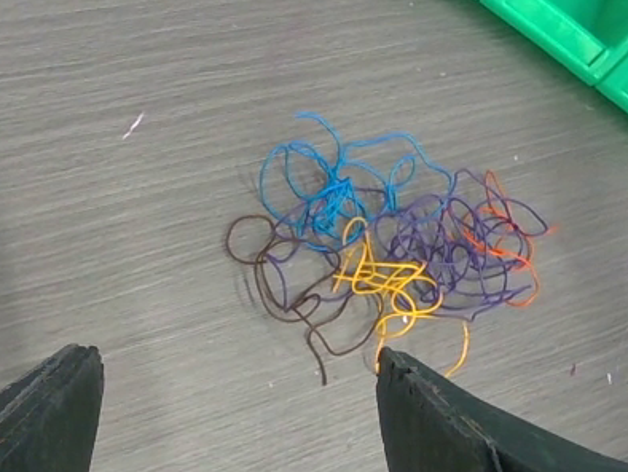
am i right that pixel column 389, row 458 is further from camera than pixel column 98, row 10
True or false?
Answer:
False.
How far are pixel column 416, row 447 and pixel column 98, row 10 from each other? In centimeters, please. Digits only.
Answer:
42.0
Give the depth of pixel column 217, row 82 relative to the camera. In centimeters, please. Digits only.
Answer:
46.2
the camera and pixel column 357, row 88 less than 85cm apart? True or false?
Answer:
True.
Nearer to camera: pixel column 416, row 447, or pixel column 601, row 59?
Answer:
pixel column 416, row 447
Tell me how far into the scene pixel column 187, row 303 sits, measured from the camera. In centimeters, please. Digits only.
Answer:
41.6
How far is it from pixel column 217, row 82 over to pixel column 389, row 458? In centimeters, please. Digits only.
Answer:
37.3
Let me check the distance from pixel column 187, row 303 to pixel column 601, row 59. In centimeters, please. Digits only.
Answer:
38.6
